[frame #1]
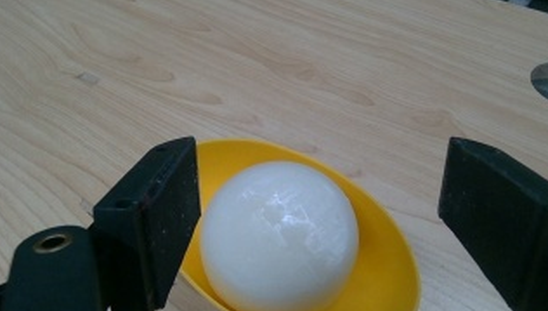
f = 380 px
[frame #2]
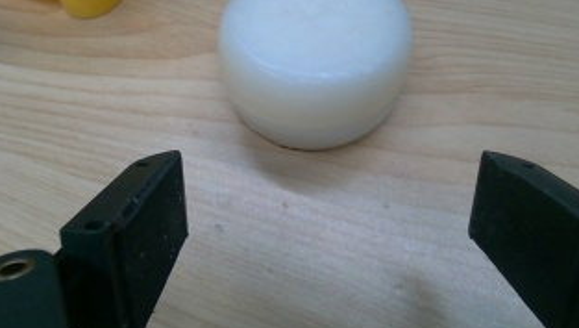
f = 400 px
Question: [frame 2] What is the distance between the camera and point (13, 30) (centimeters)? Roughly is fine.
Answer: It's about 19 centimeters away.

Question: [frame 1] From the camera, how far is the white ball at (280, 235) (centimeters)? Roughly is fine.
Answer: Roughly 14 centimeters.

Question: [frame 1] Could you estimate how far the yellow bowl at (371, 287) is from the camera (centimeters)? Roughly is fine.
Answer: Depth: 15 centimeters.

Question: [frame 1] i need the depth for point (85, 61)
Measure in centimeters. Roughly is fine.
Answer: I'd estimate 32 centimeters.

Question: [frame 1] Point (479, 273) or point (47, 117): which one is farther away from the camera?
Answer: Probably point (47, 117).

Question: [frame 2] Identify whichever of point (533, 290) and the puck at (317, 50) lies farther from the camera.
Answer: The puck at (317, 50) is further away.

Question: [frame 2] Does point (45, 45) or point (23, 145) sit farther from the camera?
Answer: It's point (45, 45).

